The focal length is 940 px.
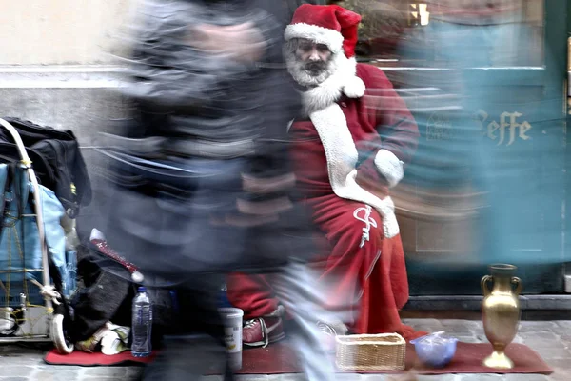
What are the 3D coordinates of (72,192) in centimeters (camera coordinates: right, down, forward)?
(-117, 1, 519)

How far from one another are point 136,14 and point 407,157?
101 inches

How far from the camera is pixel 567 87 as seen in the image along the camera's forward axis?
18.3 ft

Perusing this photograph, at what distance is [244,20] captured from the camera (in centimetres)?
297

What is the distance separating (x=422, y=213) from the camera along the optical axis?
18.4ft

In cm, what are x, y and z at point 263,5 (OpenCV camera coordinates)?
(-7, -60, 303)

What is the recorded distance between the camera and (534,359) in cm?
496

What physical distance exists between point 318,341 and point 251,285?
6.34 feet

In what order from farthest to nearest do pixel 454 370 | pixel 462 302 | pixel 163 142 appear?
pixel 462 302
pixel 454 370
pixel 163 142

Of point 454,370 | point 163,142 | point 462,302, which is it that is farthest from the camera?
point 462,302

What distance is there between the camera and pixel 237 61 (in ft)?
9.70

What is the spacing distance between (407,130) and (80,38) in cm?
202

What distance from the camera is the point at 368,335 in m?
4.90

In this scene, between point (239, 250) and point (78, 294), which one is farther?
point (78, 294)

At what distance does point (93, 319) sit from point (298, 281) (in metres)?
2.07

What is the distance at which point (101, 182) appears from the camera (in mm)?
3285

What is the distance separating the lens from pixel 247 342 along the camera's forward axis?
17.0ft

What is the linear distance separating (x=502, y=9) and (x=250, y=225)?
2.75 metres

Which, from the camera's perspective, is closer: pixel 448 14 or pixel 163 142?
pixel 163 142

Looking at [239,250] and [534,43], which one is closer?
[239,250]

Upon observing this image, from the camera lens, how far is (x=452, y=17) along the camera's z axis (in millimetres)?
5148

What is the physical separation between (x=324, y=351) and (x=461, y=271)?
253 centimetres

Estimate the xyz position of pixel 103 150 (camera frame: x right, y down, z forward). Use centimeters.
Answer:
(-61, -13, 314)
